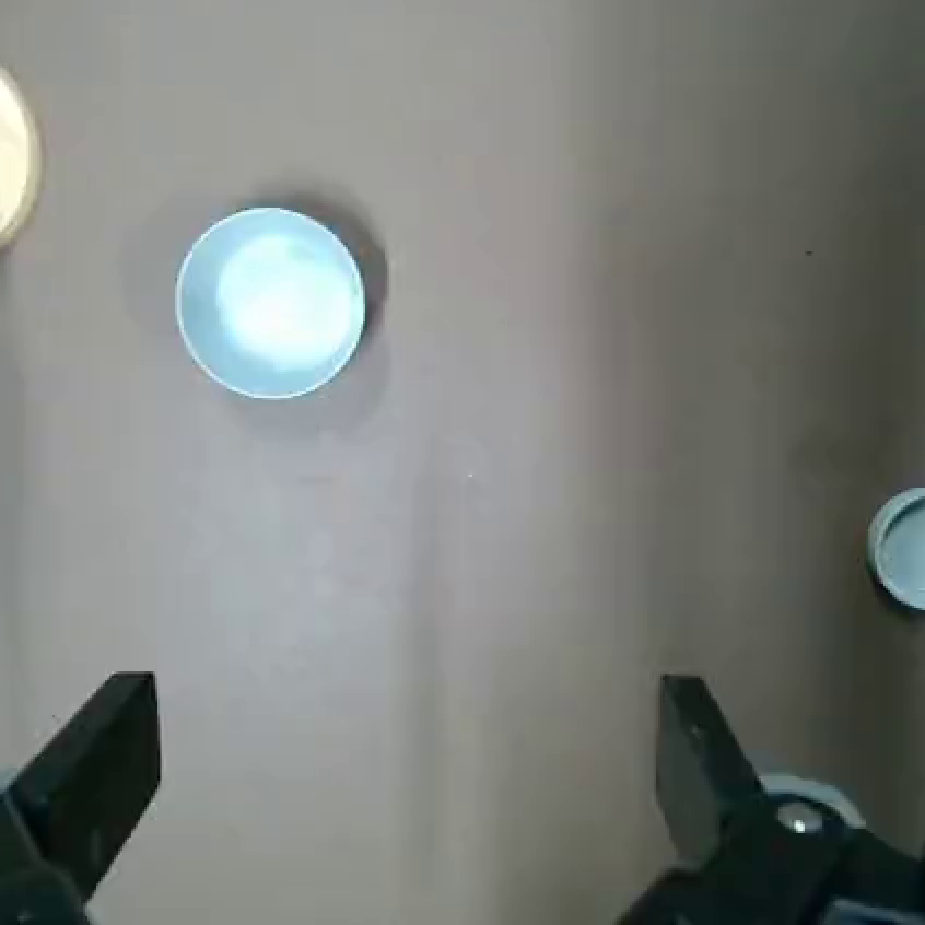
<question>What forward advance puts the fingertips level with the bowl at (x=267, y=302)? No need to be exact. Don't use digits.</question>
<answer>Seventeen inches</answer>
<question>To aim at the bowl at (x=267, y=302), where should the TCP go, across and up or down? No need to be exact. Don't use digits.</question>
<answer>Left: five inches, up: three inches</answer>
